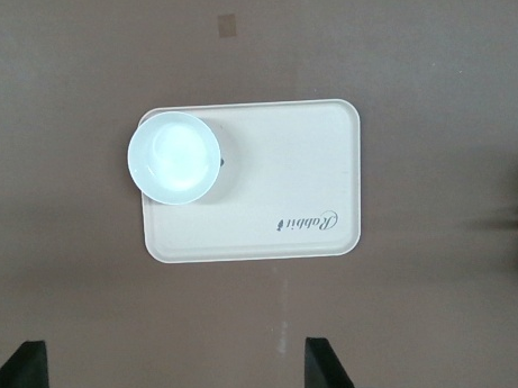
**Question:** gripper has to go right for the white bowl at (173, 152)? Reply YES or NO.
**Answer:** NO

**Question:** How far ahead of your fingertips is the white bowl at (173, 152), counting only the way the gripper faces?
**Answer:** 43.5 centimeters

